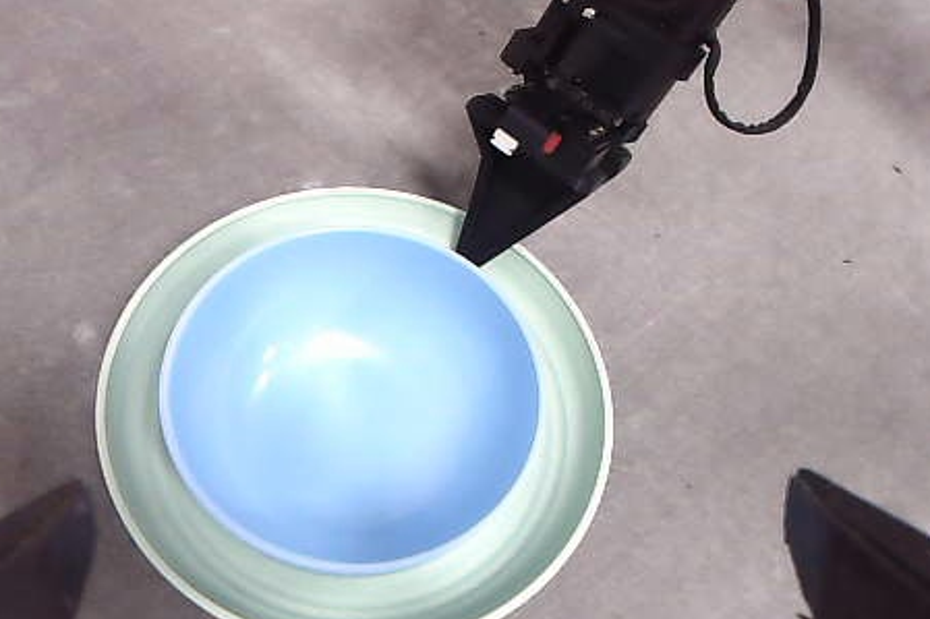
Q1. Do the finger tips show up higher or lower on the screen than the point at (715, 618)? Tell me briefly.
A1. The finger tips are higher in the picture.

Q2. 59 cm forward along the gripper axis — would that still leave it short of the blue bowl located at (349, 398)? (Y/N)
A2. N

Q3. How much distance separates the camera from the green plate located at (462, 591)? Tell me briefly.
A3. 33.7 cm, roughly.

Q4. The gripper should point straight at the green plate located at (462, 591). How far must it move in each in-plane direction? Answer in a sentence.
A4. Jog 0.6 cm to the right and 15.3 cm down.

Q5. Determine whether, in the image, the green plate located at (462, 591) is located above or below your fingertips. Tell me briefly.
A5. The green plate located at (462, 591) appears below the fingertips in the image.

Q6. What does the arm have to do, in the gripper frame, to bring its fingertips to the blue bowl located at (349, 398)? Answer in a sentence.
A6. Measured from the fingertips in the tool frame, the blue bowl located at (349, 398) lies 4.0 cm to the left, 11.2 cm down and 24.0 cm forward.

